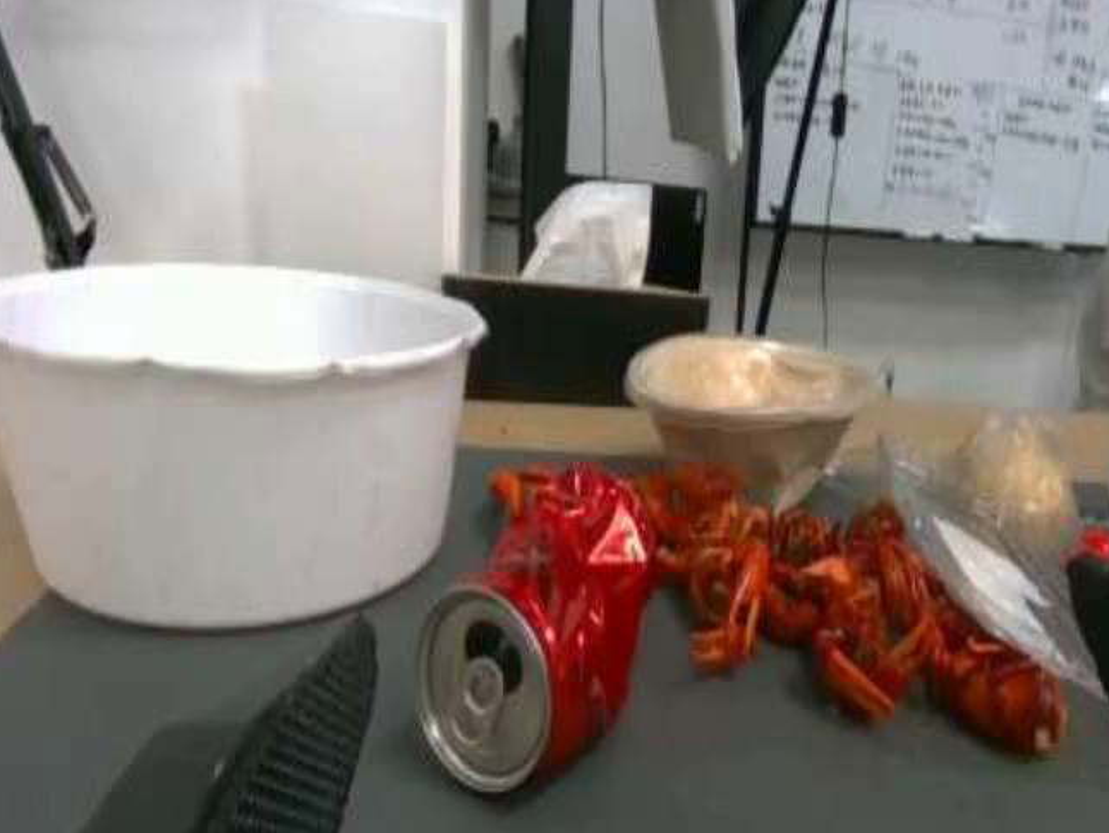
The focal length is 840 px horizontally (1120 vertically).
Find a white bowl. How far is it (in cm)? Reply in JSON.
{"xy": [227, 438], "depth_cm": 31.6}
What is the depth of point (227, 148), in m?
0.727
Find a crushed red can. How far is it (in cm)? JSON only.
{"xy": [529, 639], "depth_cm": 26.3}
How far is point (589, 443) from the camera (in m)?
0.635
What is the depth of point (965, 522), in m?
0.466
